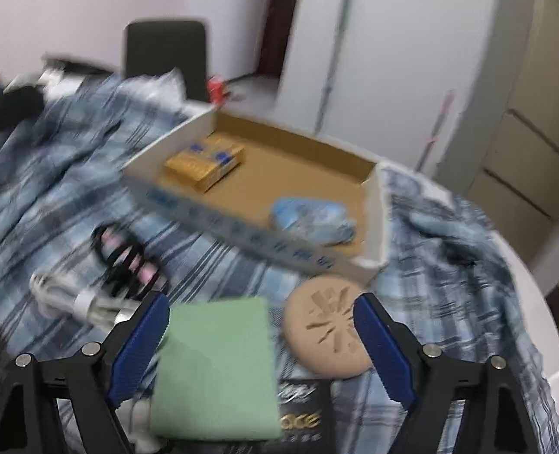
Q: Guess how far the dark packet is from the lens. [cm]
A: 11.3 centimetres
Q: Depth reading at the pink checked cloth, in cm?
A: no pink checked cloth in view
